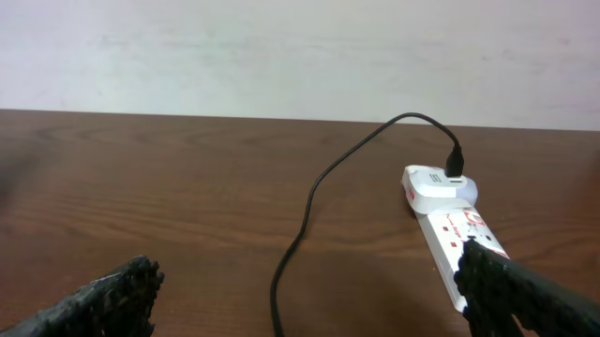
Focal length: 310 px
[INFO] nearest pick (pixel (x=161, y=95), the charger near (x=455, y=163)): The charger near (x=455, y=163)
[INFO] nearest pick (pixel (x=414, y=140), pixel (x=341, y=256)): Pixel (x=341, y=256)
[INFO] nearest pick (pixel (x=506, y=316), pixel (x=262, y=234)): Pixel (x=506, y=316)
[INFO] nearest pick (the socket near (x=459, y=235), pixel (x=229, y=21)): The socket near (x=459, y=235)
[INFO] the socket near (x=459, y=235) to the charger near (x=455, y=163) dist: 7.7 cm
